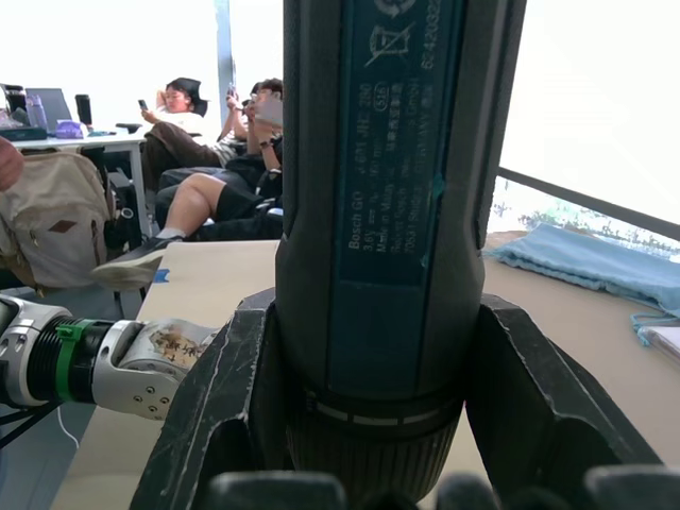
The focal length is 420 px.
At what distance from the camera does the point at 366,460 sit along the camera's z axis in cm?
7.7

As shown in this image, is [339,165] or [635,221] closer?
[339,165]

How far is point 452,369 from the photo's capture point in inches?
2.90

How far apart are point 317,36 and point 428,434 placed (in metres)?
0.07

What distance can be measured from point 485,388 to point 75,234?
130.5 cm

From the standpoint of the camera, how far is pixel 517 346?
0.07 m

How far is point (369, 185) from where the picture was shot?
60 mm

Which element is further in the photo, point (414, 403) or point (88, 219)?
point (88, 219)

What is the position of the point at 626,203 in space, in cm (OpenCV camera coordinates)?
(63.1, -10.4, 90.2)

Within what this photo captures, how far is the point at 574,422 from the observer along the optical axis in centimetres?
5.6

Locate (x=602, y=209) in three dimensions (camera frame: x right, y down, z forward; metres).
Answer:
(0.611, -0.095, 0.953)

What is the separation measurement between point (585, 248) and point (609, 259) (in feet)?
0.19

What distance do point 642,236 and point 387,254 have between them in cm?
109.3

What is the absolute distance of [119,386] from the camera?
27.1 cm

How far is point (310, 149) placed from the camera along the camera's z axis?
0.201 ft

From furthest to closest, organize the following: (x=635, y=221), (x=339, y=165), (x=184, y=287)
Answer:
(x=635, y=221) > (x=184, y=287) > (x=339, y=165)

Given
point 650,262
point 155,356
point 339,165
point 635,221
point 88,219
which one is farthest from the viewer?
point 88,219

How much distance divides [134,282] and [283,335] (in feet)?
3.96

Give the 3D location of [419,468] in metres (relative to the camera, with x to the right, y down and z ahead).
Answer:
(0.016, 0.042, 0.080)

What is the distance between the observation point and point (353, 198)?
6.1 centimetres

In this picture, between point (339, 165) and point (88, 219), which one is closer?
point (339, 165)

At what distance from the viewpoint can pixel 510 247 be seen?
0.70 metres

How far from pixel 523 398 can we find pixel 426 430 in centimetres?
2.1
